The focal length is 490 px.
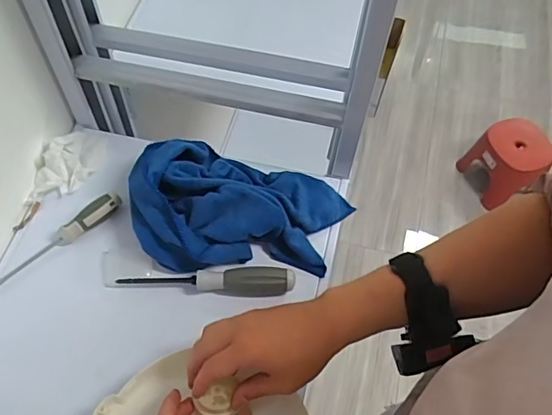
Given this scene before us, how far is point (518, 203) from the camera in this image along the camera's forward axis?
44.3 centimetres

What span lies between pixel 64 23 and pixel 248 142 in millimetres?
562

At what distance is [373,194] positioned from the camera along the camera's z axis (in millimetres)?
1820

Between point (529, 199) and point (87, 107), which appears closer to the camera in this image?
point (529, 199)

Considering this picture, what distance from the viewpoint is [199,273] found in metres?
0.584

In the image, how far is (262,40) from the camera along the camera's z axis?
91.1 centimetres

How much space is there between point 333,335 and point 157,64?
441mm

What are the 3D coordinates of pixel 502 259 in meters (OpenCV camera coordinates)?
(0.194, 0.046, 0.436)

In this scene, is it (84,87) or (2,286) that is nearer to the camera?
(2,286)

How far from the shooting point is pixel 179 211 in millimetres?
608

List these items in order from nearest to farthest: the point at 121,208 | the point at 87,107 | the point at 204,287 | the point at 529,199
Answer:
the point at 529,199 → the point at 204,287 → the point at 121,208 → the point at 87,107

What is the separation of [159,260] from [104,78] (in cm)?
26.8

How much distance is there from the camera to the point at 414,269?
0.452 metres

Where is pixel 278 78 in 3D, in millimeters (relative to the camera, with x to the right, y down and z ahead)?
(2, -165, 662)

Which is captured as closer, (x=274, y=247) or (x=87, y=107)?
(x=274, y=247)

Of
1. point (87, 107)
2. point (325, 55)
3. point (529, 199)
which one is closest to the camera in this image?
point (529, 199)

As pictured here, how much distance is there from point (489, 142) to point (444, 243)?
1.456 metres

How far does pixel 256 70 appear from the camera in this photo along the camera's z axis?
0.667 meters

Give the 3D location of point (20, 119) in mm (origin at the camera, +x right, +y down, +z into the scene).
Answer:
(-343, -116, 658)

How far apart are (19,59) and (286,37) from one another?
0.452 m

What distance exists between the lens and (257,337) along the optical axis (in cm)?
43.3

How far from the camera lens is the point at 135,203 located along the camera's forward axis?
591 millimetres

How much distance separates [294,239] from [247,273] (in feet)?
0.250
